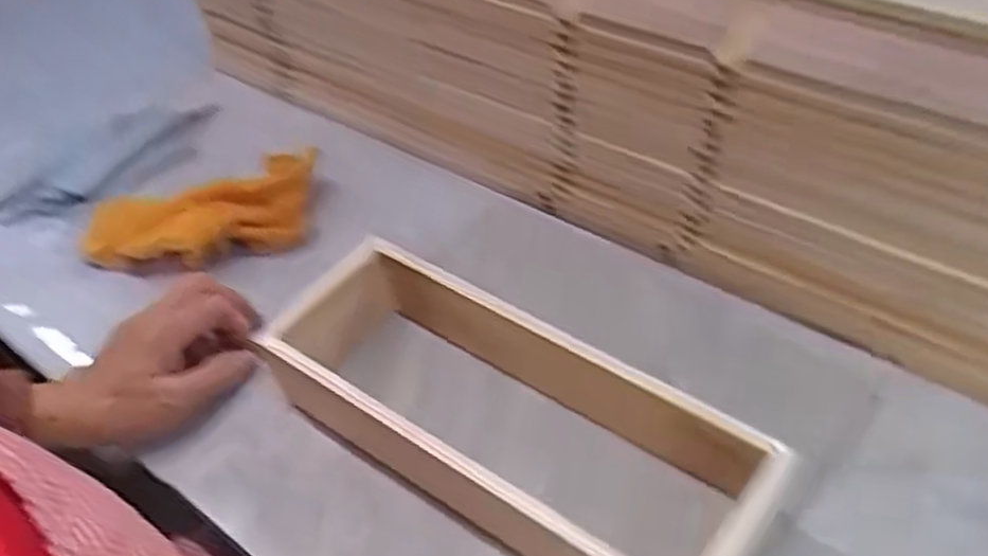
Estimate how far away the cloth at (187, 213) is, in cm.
59.8
